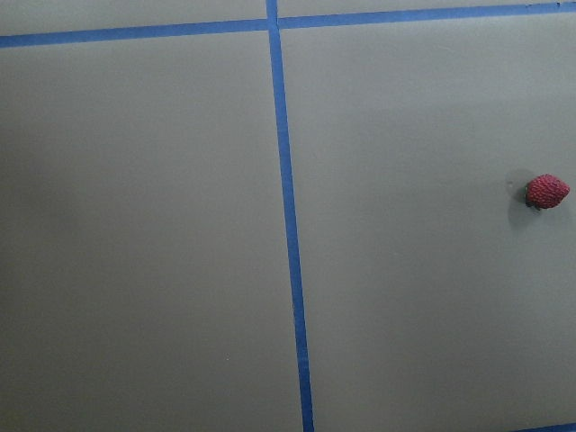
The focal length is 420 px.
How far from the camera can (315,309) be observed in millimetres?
376

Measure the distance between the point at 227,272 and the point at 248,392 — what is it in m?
0.11

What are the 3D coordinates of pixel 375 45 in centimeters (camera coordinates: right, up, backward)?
(7.7, 15.4, -37.2)

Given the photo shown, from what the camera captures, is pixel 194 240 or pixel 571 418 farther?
pixel 571 418

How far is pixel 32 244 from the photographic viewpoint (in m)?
0.36

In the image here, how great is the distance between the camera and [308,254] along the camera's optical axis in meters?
0.37

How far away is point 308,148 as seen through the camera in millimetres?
371

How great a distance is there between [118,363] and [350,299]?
0.696 ft

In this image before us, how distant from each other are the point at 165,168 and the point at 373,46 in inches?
8.40

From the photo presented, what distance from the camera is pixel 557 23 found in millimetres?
382

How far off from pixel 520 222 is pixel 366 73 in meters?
0.20

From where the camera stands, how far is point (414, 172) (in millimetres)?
377

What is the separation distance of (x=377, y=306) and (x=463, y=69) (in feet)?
0.75

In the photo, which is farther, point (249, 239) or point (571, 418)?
point (571, 418)

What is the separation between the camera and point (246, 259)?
37.0cm

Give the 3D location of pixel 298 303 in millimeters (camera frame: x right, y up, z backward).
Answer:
(9, -76, -374)

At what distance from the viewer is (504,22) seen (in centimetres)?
37.9

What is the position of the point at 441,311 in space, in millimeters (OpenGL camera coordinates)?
(140, -85, -383)

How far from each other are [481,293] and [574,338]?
0.10 meters

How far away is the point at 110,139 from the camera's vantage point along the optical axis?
1.181 ft

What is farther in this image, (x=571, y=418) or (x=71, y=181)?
(x=571, y=418)
